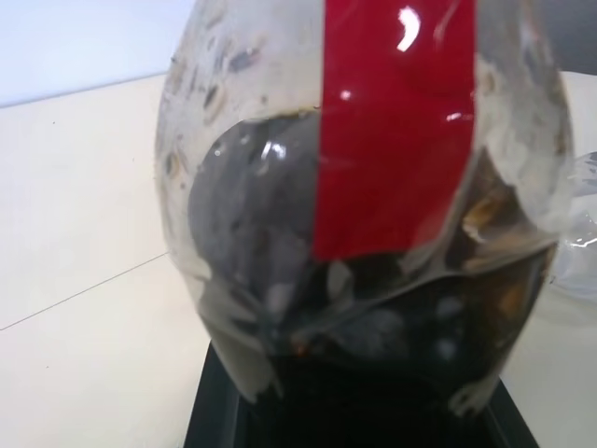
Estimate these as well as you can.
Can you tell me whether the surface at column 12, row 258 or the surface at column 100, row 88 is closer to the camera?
surface at column 12, row 258

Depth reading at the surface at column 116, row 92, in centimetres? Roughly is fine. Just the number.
50

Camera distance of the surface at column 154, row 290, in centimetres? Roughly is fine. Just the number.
21

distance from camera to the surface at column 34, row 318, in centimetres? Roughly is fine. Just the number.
20

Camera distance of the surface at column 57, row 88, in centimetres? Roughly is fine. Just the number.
49

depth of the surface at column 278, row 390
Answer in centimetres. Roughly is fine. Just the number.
7

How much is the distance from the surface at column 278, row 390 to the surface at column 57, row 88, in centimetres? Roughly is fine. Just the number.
57

